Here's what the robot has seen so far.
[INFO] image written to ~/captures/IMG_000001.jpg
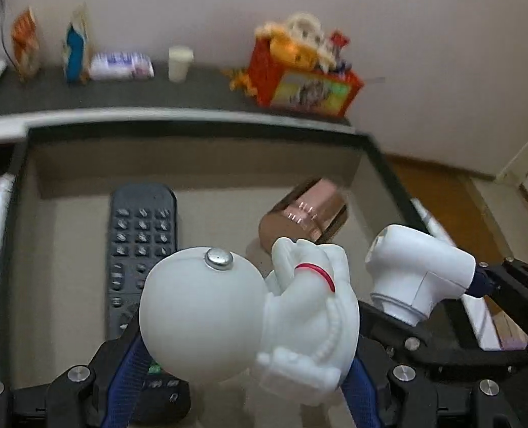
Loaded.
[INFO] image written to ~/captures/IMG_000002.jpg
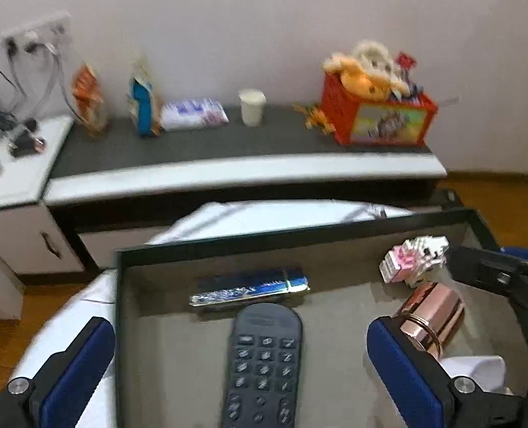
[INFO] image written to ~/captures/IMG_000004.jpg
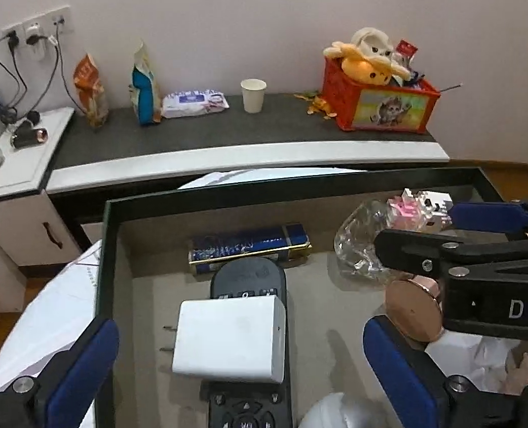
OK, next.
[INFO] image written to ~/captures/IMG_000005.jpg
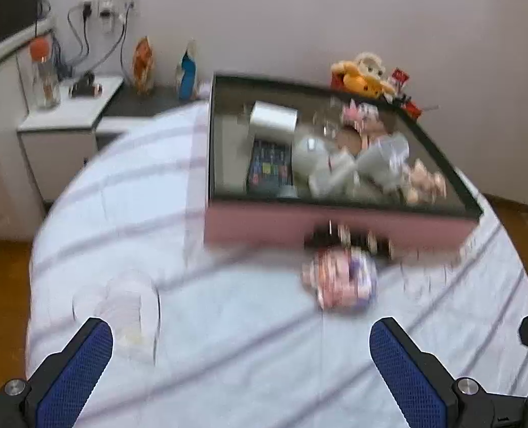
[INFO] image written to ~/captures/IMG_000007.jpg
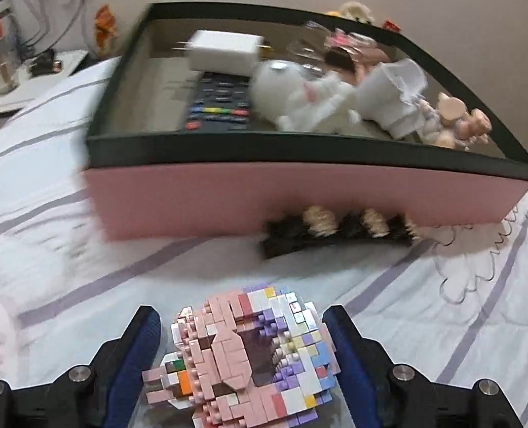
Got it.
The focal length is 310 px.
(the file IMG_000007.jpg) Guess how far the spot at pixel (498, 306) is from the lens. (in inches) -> 5.8 inches
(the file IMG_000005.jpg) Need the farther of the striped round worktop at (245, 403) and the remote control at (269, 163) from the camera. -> The remote control
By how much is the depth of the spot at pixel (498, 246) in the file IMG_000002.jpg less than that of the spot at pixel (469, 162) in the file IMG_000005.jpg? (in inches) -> 54.3 inches
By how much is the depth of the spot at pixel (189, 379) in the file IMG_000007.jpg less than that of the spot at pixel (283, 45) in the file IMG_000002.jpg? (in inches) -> 30.8 inches
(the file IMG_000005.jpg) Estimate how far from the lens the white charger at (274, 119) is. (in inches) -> 13.1 inches
